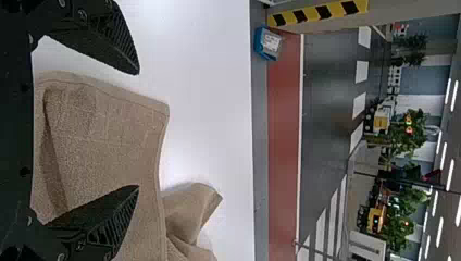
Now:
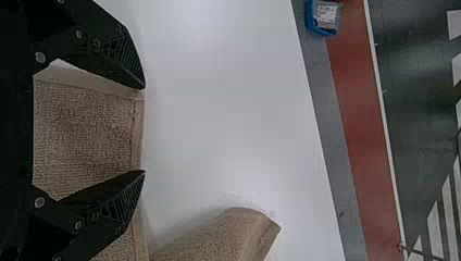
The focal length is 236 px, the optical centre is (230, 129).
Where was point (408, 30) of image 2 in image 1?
[329, 69]
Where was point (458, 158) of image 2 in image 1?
[346, 176]
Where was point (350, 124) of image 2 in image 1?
[274, 137]
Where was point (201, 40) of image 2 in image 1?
[198, 81]
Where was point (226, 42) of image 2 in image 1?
[211, 83]
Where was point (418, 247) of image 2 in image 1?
[306, 243]
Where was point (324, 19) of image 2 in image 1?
[269, 46]
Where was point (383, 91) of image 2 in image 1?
[303, 114]
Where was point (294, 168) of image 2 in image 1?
[234, 164]
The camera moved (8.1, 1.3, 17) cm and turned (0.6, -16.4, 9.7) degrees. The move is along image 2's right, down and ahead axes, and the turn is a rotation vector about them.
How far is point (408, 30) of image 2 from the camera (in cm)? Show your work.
Match in image 1: (329, 69)
Lens distortion: small
Without the rotation = (329, 69) rotated by (-0.6, 16.4, -9.7) degrees = (407, 36)
Shift in y = 36 - 30 = 6 px, too small to triangulate
Depth by eye ~ 314.9 cm
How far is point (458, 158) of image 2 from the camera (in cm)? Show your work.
Match in image 1: (346, 176)
Lens distortion: small
Without the rotation = (346, 176) rotated by (-0.6, 16.4, -9.7) degrees = (456, 158)
Shift in x = 456 - 458 = -2 px, too small to triangulate
Depth by eye ~ 487.8 cm
